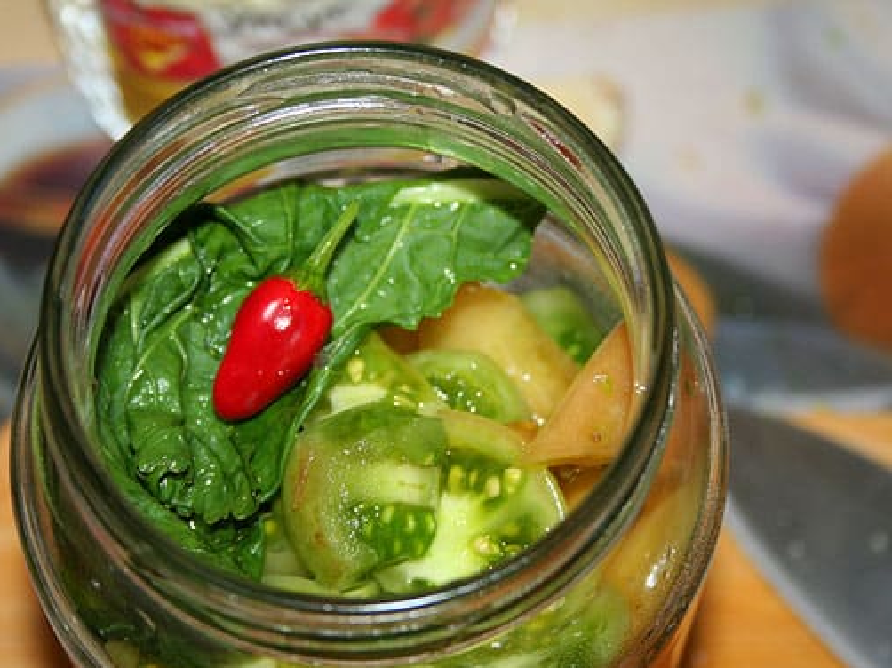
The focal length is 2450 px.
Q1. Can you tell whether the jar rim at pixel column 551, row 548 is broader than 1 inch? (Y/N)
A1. Y.

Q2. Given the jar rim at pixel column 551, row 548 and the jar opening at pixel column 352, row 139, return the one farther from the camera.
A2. jar opening

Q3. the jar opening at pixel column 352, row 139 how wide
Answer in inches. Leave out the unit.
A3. 3.2

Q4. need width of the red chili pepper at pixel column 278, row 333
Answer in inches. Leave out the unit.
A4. 0.5

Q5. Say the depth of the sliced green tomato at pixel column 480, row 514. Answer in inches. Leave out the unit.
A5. 12.7

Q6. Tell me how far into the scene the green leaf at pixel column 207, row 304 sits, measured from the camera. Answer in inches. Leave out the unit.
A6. 13.7

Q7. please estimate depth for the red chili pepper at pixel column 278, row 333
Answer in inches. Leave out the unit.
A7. 13.2

